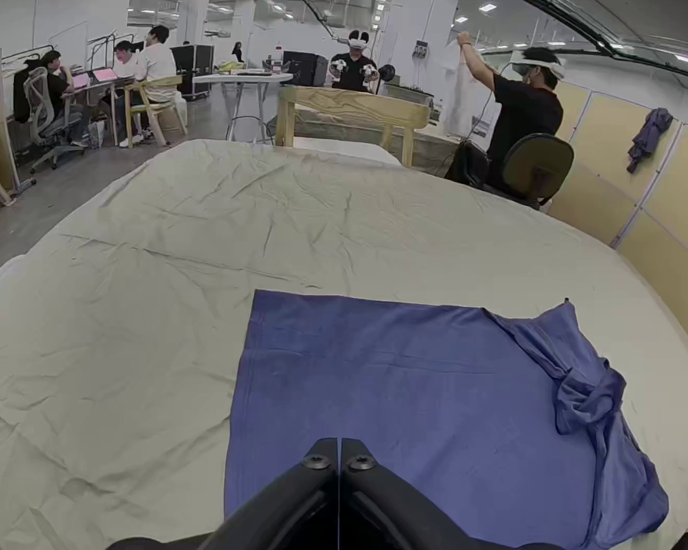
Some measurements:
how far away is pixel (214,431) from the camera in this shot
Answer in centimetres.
Around 23.7 cm.
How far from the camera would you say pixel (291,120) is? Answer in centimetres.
Around 99.8 cm.
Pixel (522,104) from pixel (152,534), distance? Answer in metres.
Around 1.892 m.
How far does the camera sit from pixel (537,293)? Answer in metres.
Around 0.530 m.
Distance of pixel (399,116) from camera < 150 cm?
Yes.
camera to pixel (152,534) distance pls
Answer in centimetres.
Around 14.6 cm.
